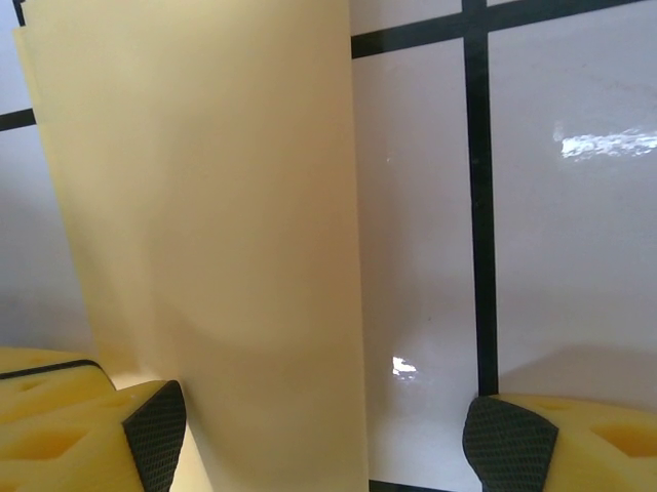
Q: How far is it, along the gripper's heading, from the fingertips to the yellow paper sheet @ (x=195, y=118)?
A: 0.6 inches.
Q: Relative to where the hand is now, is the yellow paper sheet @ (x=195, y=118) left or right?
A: Left.
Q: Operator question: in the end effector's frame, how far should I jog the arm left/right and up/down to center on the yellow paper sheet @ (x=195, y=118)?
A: 1.1 inches to the left, then 2.4 inches up.
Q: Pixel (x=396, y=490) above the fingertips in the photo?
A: No.
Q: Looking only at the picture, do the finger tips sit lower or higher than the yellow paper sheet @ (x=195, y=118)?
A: Lower.
